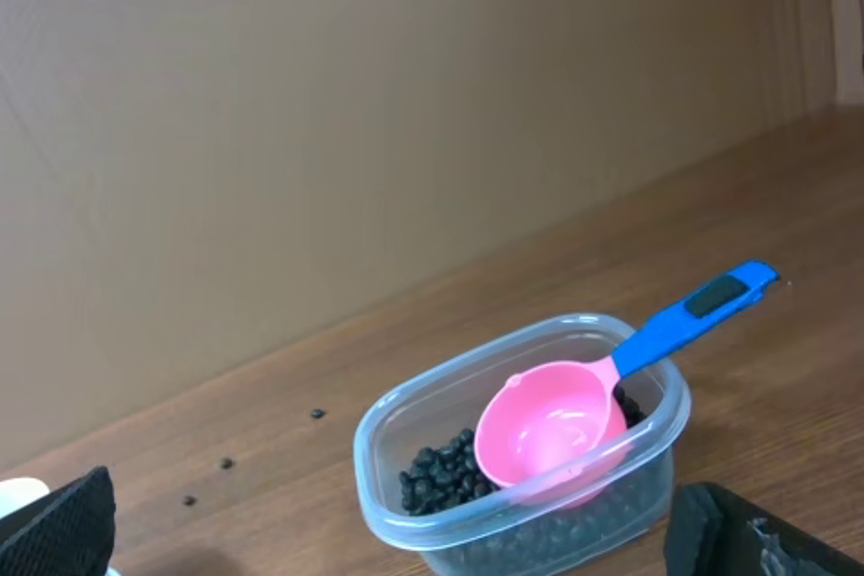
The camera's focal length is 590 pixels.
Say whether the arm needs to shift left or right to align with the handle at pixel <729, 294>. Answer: right
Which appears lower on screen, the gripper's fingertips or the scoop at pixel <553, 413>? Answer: the gripper's fingertips
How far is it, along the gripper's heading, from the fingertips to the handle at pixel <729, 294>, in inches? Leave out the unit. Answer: 6.4
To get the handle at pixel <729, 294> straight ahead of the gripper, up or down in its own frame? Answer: down
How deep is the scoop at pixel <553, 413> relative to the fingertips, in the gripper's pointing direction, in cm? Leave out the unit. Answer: 17.7
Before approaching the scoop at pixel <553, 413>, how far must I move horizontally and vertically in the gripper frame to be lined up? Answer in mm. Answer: right 77, down 110
